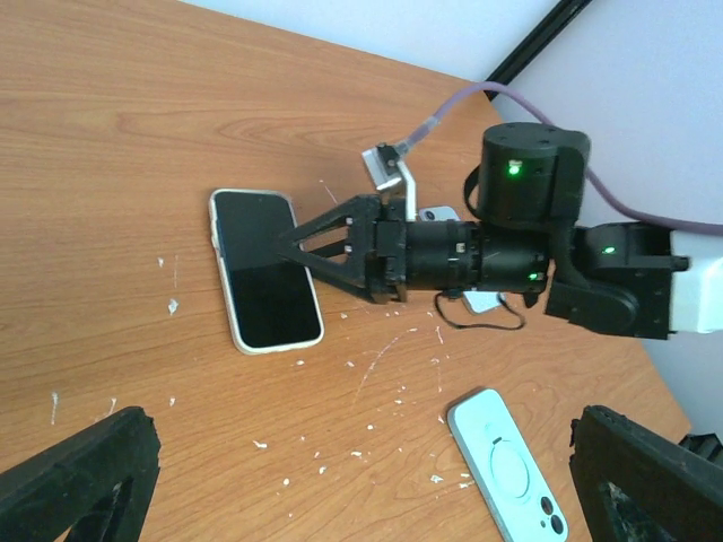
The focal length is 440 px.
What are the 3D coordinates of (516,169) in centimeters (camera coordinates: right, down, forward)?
(10.0, -6.4, 27.7)

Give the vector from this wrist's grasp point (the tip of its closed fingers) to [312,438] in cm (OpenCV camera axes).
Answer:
(-3.6, 9.3, 24.3)

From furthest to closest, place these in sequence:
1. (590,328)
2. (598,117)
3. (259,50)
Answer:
(598,117), (259,50), (590,328)

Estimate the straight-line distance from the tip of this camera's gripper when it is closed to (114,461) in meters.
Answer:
0.048

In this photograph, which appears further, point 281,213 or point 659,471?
point 281,213

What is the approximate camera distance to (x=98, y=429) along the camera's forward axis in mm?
79

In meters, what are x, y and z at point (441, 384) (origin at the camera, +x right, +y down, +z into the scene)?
(0.082, 0.111, 0.435)

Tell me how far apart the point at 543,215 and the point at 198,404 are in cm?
26.8

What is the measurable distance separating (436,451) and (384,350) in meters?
0.100

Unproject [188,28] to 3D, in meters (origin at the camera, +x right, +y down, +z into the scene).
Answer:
(-0.192, -0.275, 0.494)

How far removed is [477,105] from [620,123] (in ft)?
0.796

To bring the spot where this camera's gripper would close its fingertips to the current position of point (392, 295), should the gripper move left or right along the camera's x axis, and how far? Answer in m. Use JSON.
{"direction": "right", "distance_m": 0.024}

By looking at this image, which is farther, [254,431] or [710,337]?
[710,337]

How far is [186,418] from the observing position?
29.8 cm

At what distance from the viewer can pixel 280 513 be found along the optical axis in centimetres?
30.0

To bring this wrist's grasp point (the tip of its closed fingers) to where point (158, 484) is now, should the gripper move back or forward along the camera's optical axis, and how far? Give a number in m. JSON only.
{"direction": "forward", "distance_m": 0.176}

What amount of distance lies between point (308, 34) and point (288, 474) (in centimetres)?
58.1

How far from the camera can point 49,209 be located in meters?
0.317

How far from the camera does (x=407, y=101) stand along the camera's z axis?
2.247ft

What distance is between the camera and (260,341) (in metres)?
0.342

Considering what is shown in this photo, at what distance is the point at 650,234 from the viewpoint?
0.968 feet

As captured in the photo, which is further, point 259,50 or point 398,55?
point 398,55

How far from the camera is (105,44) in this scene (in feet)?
1.377

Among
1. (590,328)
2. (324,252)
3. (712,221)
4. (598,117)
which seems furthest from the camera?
(598,117)

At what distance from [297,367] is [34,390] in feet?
0.576

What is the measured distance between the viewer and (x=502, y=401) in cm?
45.1

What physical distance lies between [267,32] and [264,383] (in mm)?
466
